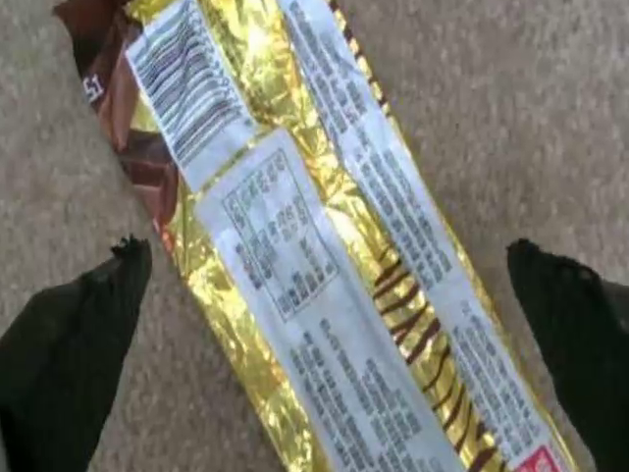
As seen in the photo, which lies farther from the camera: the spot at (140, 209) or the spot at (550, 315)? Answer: the spot at (140, 209)
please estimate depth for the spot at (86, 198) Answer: 148 mm
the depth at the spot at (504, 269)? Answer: 155 mm
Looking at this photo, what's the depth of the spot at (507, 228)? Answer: 156 mm
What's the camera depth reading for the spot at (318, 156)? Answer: 150 mm
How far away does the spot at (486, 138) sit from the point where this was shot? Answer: 157 mm
